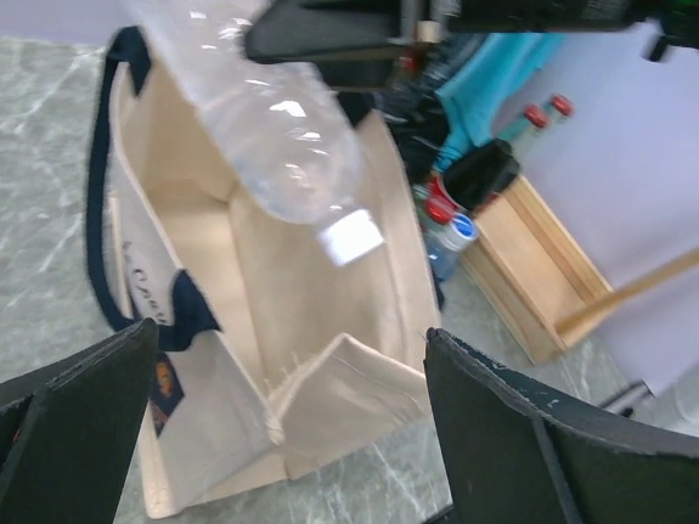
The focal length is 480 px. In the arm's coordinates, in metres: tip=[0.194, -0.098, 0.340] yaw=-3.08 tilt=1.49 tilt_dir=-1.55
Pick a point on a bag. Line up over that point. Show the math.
Bag: pixel (249, 384)
Spot straight below the gripper: (136, 498)
Gap right in the image ≈ 0.012 m
Gap up in the image ≈ 0.013 m
Image right, in the arm's axes = (cos(yaw), sin(yaw)) = (cos(-3.08), sin(-3.08)) = (-0.998, -0.062)
Image up, in the arm's axes = (-sin(yaw), cos(yaw)) = (0.062, -0.998)
Move = gap right × image right + gap up × image up = 0.012 × (-0.998, -0.062) + 0.013 × (0.062, -0.998) = (-0.011, -0.014) m
Goal = tip + move = (0.194, -0.098) + (-0.011, -0.014) = (0.183, -0.112) m
Length of the move = √((-0.011)² + (-0.014)²) = 0.018 m
Lined up before moving (within 0.02 m)? 0.018 < 0.02, so yes
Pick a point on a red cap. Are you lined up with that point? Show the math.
Red cap: pixel (535, 114)
Spot straight below the gripper: (136, 498)
Gap right in the image ≈ 0.264 m
Gap up in the image ≈ 0.317 m
Image right, in the arm's axes = (cos(yaw), sin(yaw)) = (cos(-3.08), sin(-3.08)) = (-0.998, -0.062)
Image up, in the arm's axes = (-sin(yaw), cos(yaw)) = (0.062, -0.998)
Move = gap right × image right + gap up × image up = 0.264 × (-0.998, -0.062) + 0.317 × (0.062, -0.998) = (-0.244, -0.333) m
Goal = tip + move = (0.194, -0.098) + (-0.244, -0.333) = (-0.050, -0.431) m
Length of the move = √((-0.244)² + (-0.333)²) = 0.413 m
Lined up (within 0.02 m)? 0.413 ≥ 0.02, so no
